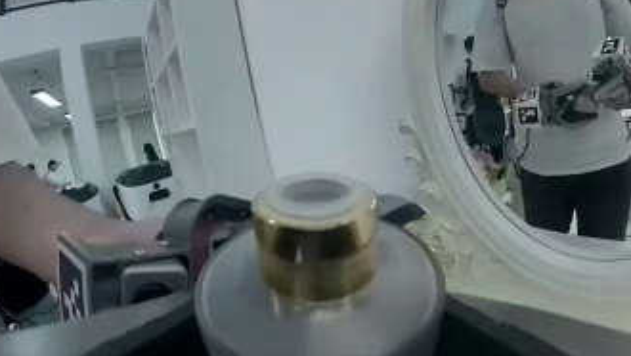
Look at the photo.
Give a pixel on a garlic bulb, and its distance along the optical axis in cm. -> not in this picture
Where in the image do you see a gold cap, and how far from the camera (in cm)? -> (316, 238), 5.7 centimetres
